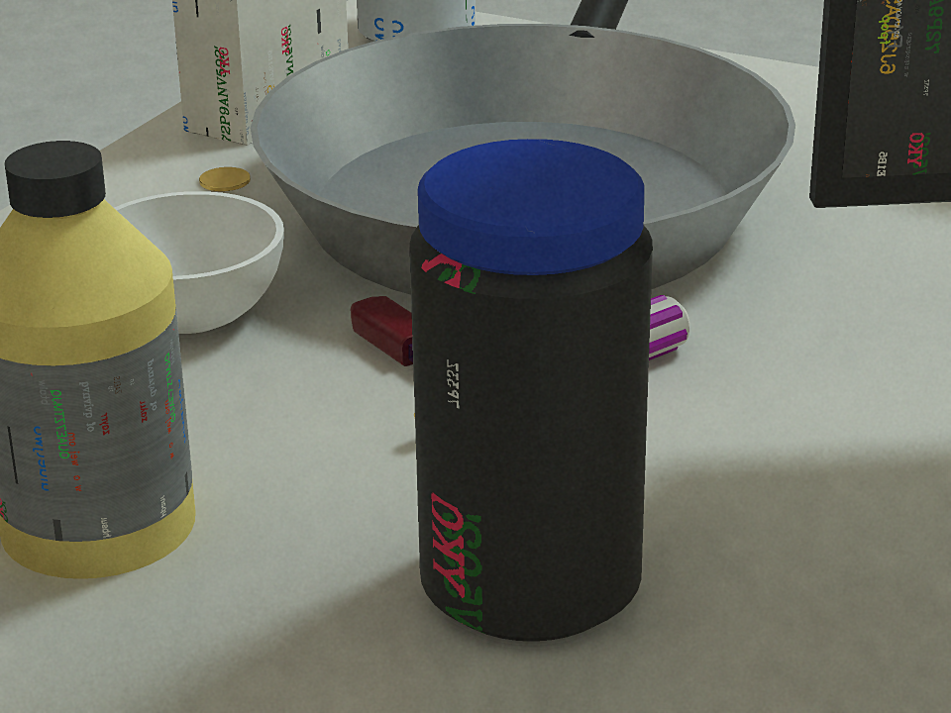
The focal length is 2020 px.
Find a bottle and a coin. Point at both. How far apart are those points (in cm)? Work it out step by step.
Bottle: pixel (86, 377), depth: about 63.4 cm
Coin: pixel (224, 178), depth: about 94.5 cm
Difference across the image: about 9.0 cm
Depth difference = 94.5 - 63.4 = 31.1 cm
Total distance = sqrt(difference across the image^2 + depth difference^2) = sqrt(9.0^2 + 31.1^2) = 32.4 cm
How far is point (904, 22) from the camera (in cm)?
68.3
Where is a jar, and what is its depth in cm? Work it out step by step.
Pixel: (531, 385)
Edge pixels: (530, 139), (530, 641)
Size in the image = 641 - 139 = 502 px
True size: about 15.6 cm
Depth = focal length * true size / size in the image = 2020 * 15.6 / 502 = 62.8 cm
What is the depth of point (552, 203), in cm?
57.9
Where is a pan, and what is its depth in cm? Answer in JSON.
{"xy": [519, 89], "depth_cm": 99.6}
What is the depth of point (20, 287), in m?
0.627
